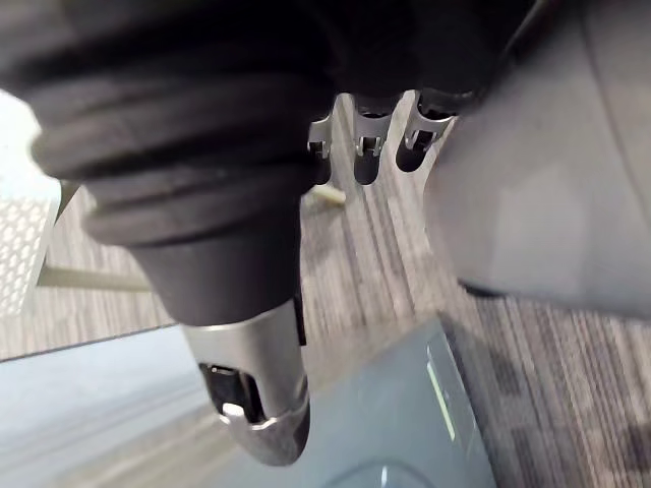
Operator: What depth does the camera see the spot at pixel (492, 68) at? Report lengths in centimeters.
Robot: 7 cm.
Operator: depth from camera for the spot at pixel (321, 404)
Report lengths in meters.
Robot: 0.22 m.
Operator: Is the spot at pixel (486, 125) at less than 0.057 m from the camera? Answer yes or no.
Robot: No.
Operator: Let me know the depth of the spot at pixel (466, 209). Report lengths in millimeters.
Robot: 105 mm.
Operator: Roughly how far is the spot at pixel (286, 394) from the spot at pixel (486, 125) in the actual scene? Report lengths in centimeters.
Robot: 9 cm.
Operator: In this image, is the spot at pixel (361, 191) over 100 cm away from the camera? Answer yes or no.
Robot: No.
